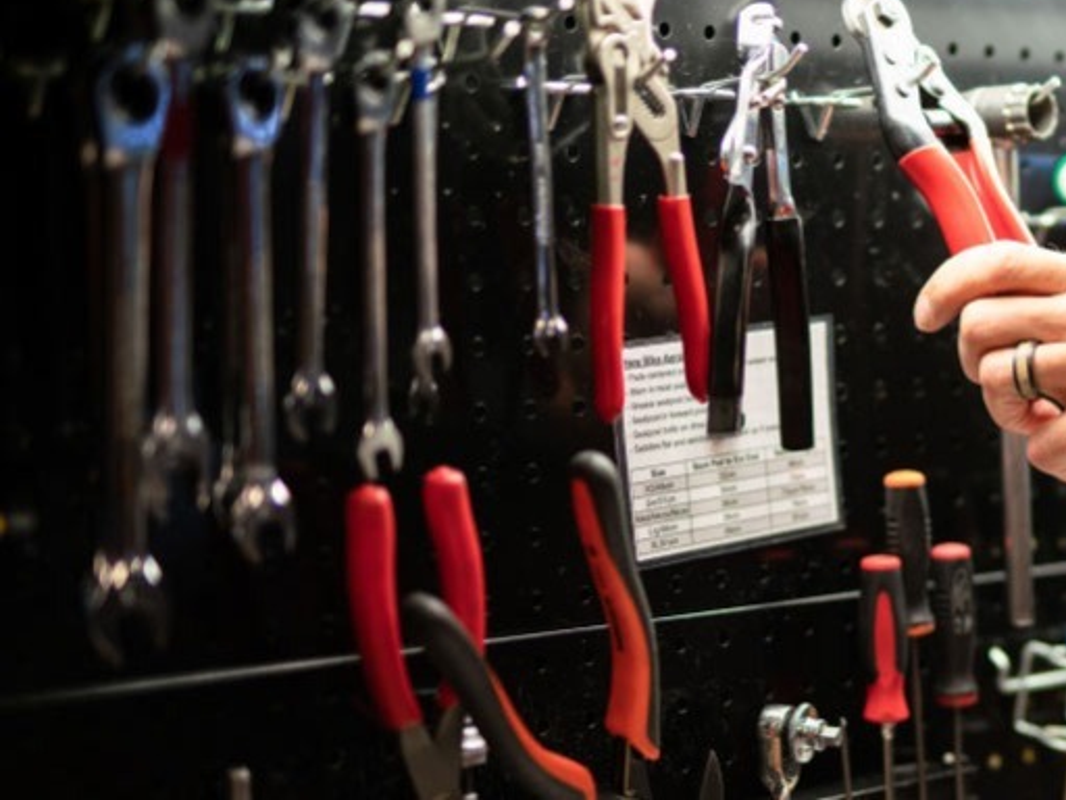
Which thing is bigger actually, the hanging wrench @ (x=125, y=355) or the pliers @ (x=744, y=238)?
The hanging wrench.
Distance of the red-handled pliers @ (x=915, y=134) from the lens?
About 99.2 centimeters.
